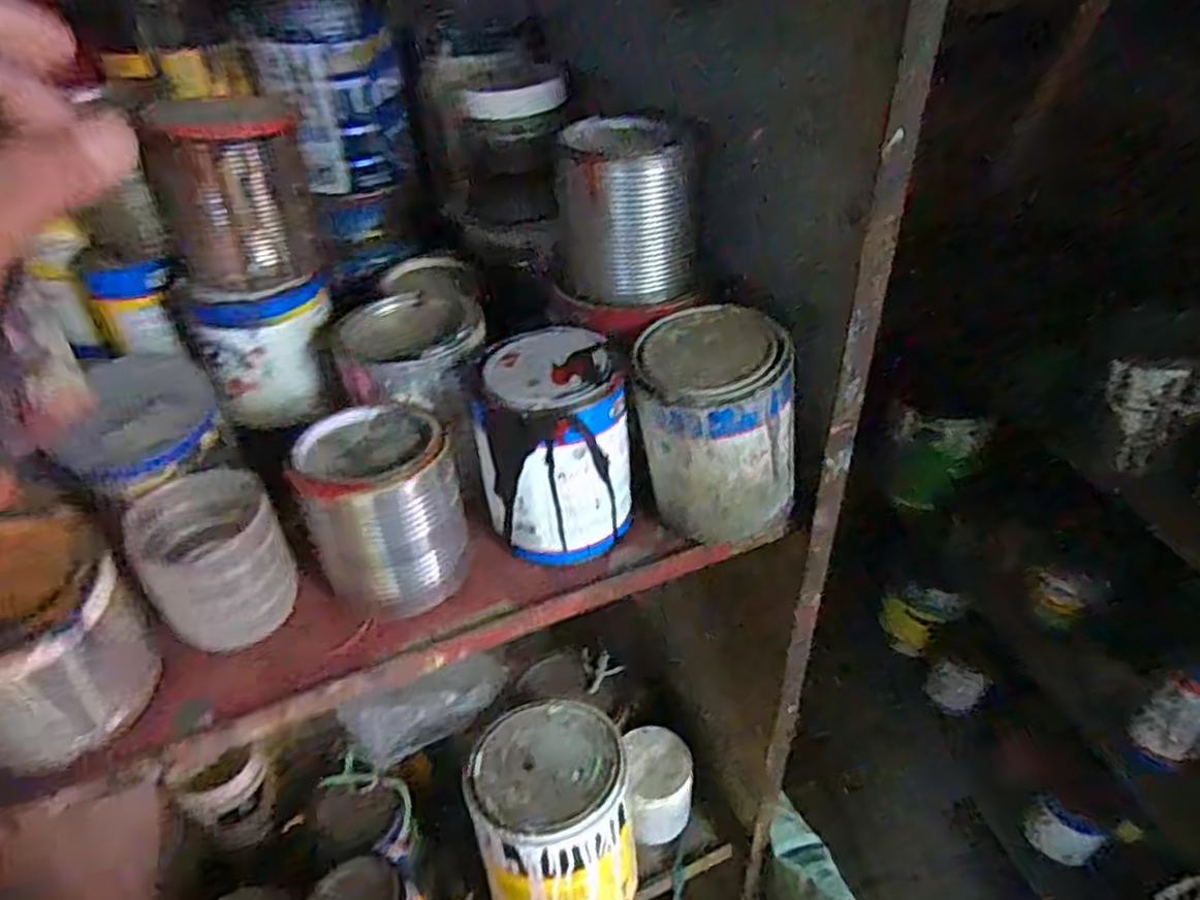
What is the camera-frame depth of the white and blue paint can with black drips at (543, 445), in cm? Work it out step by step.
Edges: (543, 328), (564, 565)
Physical span parallel to the image plane ≈ 16.8 cm
Span in pixels = sqrt((564 - 543)^2 + (565 - 328)^2) = 238 px
Focal length ≈ 730 px
Depth = focal length * physical span / span in pixels = 730 * 16.8 / 238 = 51.5 cm
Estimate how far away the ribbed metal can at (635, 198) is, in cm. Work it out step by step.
Edges: (625, 114), (625, 306)
Physical span parallel to the image plane ≈ 13.7 cm
Span in pixels = 306 - 114 = 192 px
Depth = focal length * physical span / span in pixels = 730 * 13.7 / 192 = 52.1 cm
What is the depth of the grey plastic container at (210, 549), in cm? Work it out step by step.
Edges: (174, 479), (250, 647)
Physical span parallel to the image plane ≈ 11.8 cm
Span in pixels = sqrt((250 - 174)^2 + (647 - 479)^2) = 184 px
Depth = focal length * physical span / span in pixels = 730 * 11.8 / 184 = 46.8 cm
